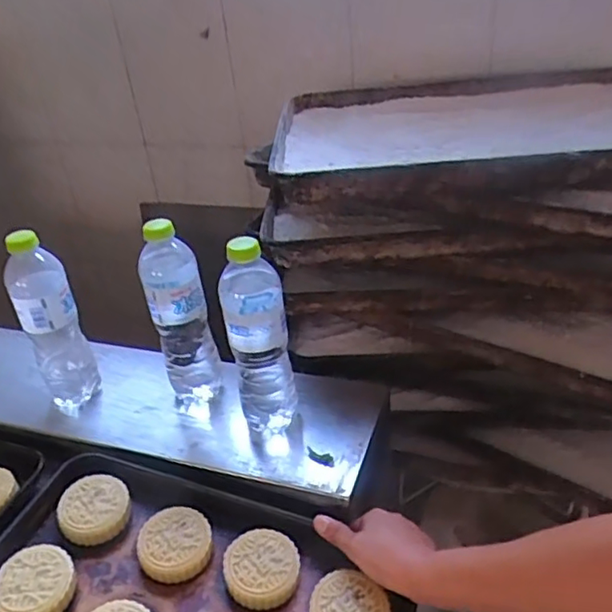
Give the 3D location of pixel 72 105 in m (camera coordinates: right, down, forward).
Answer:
(-0.532, -0.457, 1.375)

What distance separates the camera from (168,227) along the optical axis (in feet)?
2.106

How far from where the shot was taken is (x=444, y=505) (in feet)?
3.458

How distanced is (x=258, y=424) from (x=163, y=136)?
0.845 metres

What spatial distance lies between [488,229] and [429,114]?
29.3 cm

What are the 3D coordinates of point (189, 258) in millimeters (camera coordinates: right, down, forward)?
(-131, -54, 679)

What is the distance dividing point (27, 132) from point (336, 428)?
119.9cm

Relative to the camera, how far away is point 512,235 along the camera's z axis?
2.463 feet

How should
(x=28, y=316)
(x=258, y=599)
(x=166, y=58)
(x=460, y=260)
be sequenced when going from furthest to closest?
(x=166, y=58) > (x=460, y=260) > (x=28, y=316) > (x=258, y=599)

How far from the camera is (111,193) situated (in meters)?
1.492

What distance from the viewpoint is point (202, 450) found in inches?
27.60

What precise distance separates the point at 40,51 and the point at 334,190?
0.987 m

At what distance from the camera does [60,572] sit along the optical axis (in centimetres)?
56.6

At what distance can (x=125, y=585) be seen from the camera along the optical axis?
1.922 ft

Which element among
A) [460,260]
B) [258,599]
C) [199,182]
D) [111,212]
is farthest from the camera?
[111,212]

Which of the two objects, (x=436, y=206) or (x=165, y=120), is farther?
(x=165, y=120)

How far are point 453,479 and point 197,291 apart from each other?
1.619 ft

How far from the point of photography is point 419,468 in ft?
3.008

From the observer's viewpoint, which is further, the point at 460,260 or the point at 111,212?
the point at 111,212

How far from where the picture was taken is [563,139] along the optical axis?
0.793 m

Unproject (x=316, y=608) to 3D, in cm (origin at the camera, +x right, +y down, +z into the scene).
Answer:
(1.0, 27.3, 54.6)

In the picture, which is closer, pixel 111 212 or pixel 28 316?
pixel 28 316

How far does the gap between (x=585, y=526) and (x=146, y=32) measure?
1.152 m
